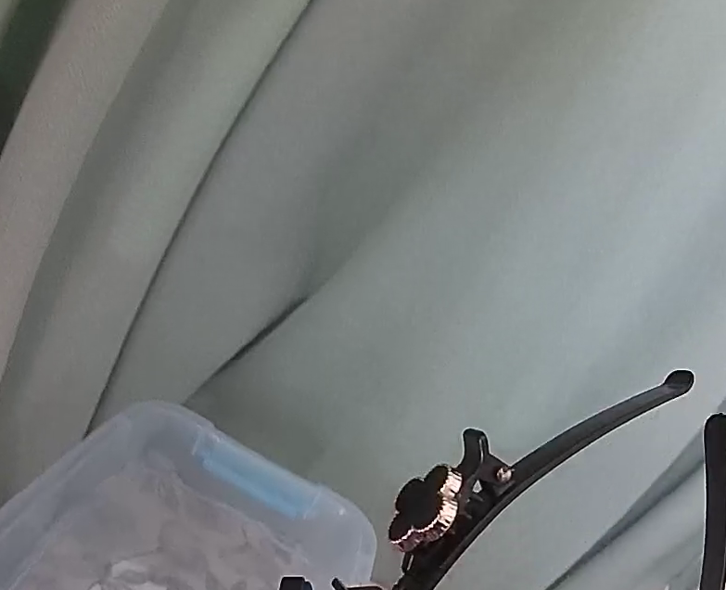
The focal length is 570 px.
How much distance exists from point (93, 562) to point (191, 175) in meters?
0.336

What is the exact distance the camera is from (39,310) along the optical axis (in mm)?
337

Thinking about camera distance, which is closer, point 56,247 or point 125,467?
point 56,247

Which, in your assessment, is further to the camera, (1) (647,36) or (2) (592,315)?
(2) (592,315)

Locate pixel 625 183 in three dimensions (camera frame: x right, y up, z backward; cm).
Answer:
(19.7, 9.6, -40.2)

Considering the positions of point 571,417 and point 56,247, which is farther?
point 571,417

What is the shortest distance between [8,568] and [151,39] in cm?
31.5

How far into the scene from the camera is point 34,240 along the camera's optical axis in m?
0.273

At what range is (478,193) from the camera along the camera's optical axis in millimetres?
406

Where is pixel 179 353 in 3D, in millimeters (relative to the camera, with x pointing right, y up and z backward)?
(-156, -46, -469)

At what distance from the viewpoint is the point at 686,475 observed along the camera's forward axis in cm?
45.5

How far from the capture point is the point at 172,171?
36.2 cm

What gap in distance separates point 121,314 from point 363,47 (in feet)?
0.874

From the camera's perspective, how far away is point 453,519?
0.103 meters

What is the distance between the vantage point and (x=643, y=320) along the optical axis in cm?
43.0

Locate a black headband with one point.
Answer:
[542, 460]

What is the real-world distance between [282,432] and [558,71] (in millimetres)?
383

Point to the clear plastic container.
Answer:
(40,543)

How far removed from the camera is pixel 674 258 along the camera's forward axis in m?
0.413
